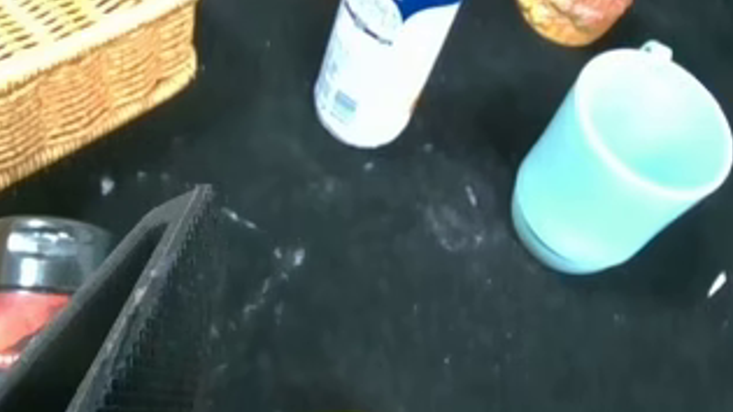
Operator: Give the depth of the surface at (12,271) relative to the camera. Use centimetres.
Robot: ~27 cm
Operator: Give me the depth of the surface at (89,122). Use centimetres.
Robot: ~35 cm
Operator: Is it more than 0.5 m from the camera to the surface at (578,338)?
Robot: No
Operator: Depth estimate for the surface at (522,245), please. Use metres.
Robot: ~0.39 m
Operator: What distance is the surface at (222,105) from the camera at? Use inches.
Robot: ~15 in
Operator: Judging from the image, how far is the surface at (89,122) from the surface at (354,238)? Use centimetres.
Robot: ~13 cm
